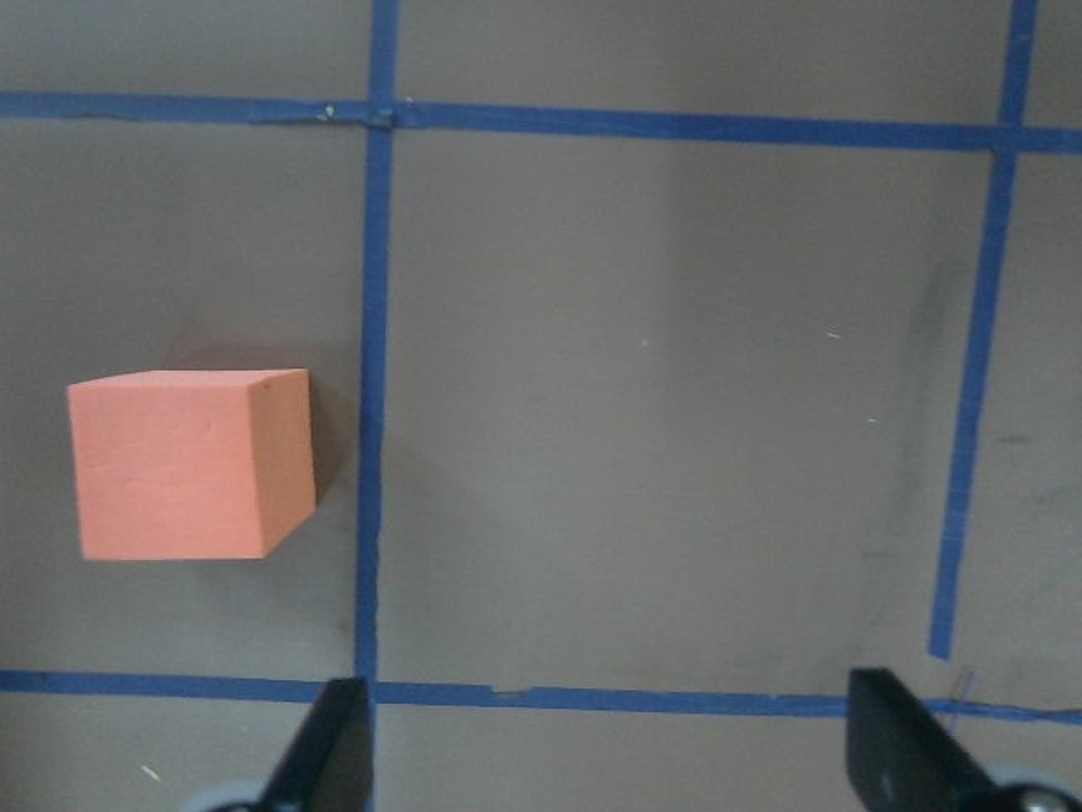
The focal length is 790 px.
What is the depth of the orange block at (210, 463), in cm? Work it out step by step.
Actual size: about 8.2 cm
Edge pixels: (74, 466), (311, 462)
Size in pixels = sqrt((311 - 74)^2 + (466 - 462)^2) = 237 px
Depth = focal length * actual size / size in pixels = 790 * 8.2 / 237 = 27.3 cm
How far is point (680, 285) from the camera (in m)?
0.312
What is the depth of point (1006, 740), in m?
0.341
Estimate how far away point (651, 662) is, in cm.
33.5
